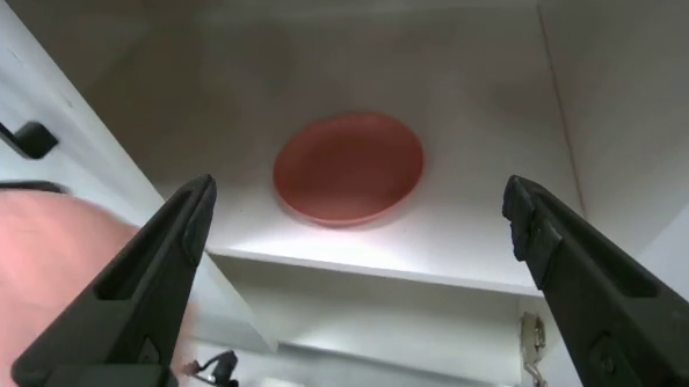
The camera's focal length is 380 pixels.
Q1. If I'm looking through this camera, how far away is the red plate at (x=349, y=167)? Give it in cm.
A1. 40.1 cm

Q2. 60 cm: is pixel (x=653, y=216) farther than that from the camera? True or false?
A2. False

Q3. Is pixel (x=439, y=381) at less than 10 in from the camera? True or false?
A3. False

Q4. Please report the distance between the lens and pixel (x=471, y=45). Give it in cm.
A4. 49.7 cm

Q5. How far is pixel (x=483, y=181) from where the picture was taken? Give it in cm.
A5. 37.4 cm

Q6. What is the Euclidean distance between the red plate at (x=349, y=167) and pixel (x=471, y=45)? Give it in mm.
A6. 248 mm

